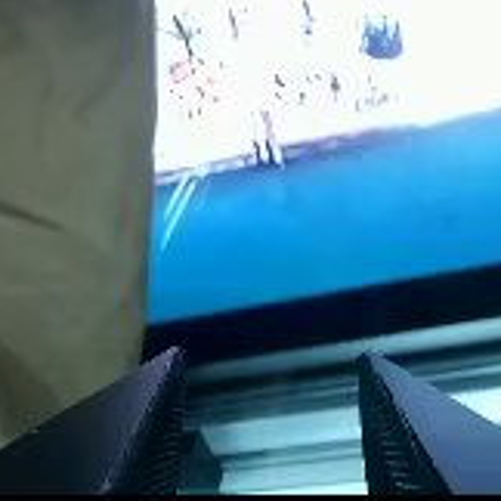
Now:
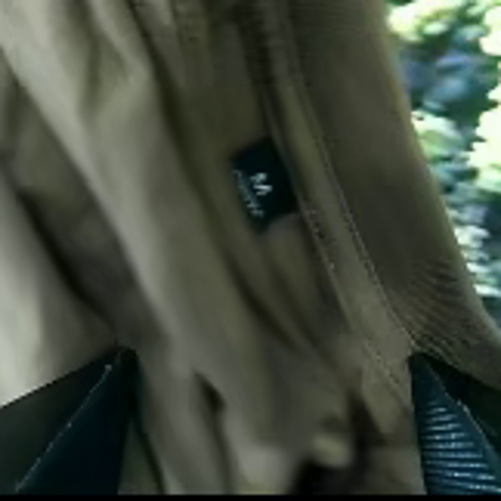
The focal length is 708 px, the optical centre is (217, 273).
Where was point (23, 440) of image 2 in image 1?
on the gripper
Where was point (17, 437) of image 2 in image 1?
on the gripper
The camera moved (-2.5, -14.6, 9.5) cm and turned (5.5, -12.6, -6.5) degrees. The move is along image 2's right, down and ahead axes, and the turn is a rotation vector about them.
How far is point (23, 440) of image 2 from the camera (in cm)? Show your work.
In image 1: it moves with the camera, so can't triangulate
Estimated depth ≈ 12.1 cm
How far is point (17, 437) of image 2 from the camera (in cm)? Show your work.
In image 1: it moves with the camera, so can't triangulate
Estimated depth ≈ 12.1 cm
